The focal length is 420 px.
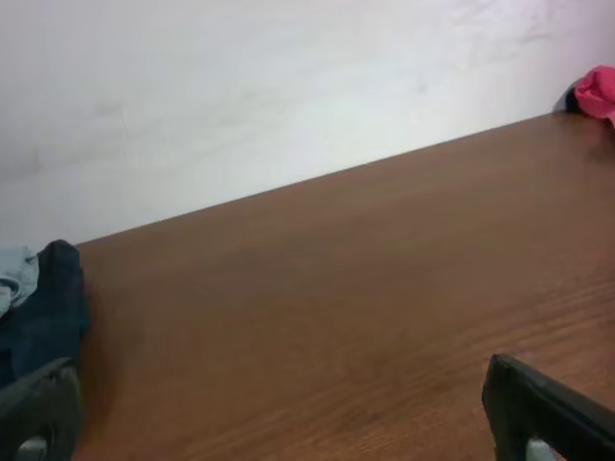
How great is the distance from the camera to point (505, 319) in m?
0.338

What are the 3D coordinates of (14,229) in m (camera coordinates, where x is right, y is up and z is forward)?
(-0.398, 0.001, 0.541)

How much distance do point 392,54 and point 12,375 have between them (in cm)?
58.6

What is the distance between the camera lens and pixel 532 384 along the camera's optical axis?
3.17 inches

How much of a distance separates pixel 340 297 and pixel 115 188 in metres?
0.363

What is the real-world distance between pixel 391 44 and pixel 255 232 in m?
0.336

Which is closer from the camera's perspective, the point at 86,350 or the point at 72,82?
the point at 86,350

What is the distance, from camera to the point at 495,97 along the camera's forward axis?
0.694 m

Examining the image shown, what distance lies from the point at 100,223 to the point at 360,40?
448 millimetres

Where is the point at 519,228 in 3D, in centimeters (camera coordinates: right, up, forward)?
(22.1, 0.2, 44.5)

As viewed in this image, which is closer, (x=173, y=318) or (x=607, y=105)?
(x=173, y=318)

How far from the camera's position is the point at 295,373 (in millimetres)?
318

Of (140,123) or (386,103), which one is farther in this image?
(386,103)

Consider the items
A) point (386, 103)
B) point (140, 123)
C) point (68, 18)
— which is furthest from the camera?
point (386, 103)

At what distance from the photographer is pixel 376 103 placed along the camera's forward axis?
2.070ft

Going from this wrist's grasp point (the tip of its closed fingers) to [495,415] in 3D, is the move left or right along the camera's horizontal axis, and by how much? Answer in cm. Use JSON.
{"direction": "right", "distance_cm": 4.7}

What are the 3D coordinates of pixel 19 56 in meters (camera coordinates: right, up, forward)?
(-0.336, 0.203, 0.465)

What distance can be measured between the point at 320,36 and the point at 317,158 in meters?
0.170

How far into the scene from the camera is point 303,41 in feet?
1.835

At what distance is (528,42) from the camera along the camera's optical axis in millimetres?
670

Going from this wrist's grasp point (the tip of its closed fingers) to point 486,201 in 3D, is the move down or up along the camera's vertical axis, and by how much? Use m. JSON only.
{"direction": "up", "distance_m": 0.068}

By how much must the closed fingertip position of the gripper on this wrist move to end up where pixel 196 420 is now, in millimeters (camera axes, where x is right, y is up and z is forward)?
(-73, -102, 196)

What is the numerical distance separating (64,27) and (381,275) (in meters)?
0.456

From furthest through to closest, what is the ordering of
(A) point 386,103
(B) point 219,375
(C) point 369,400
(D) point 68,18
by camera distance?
(A) point 386,103 > (D) point 68,18 > (B) point 219,375 > (C) point 369,400

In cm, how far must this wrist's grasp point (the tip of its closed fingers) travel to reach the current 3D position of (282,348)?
25.5

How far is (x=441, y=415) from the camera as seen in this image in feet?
0.895

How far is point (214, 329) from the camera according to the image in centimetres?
37.3
